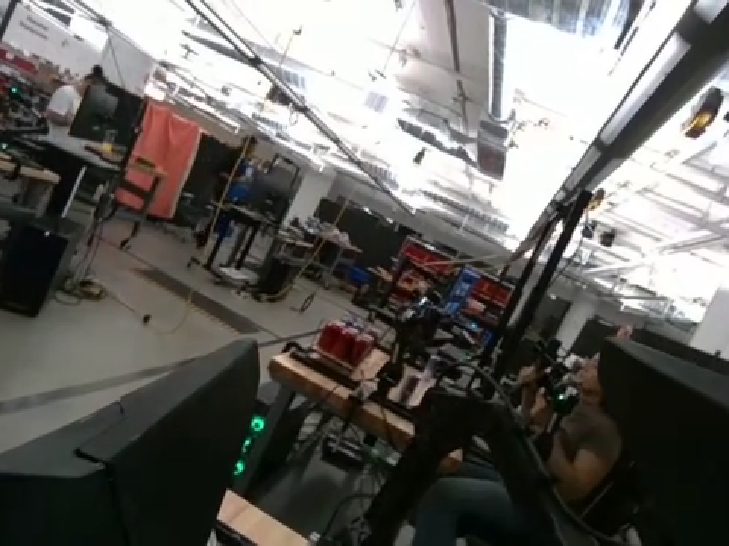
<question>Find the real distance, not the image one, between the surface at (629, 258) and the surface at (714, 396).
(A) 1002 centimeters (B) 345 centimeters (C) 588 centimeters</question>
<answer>C</answer>
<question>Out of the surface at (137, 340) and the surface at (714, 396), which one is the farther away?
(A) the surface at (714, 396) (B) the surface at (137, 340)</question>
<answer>B</answer>
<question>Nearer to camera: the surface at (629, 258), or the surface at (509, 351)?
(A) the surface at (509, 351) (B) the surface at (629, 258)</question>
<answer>A</answer>
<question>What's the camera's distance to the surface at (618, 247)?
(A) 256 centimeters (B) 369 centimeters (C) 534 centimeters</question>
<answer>C</answer>
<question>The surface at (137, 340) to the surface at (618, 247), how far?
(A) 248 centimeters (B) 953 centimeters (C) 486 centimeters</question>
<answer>C</answer>
